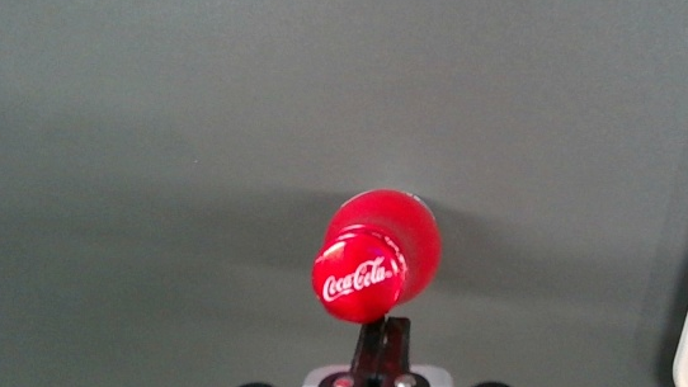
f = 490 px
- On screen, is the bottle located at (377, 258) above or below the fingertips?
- Above
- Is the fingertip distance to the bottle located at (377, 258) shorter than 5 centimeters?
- Yes
